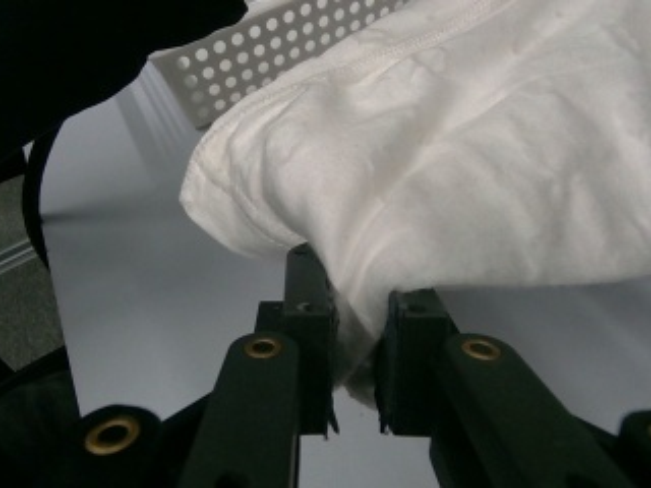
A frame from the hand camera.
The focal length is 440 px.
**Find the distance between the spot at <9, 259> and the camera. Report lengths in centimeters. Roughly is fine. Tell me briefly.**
Around 114cm.

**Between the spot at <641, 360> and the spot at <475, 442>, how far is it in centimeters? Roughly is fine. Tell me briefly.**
About 21cm.

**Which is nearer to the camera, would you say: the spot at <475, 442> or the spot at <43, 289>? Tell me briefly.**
Looks like the spot at <475, 442>.

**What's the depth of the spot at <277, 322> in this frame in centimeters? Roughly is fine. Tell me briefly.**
Estimated at 8cm.

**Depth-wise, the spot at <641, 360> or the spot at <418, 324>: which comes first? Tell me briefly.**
The spot at <418, 324> is in front.

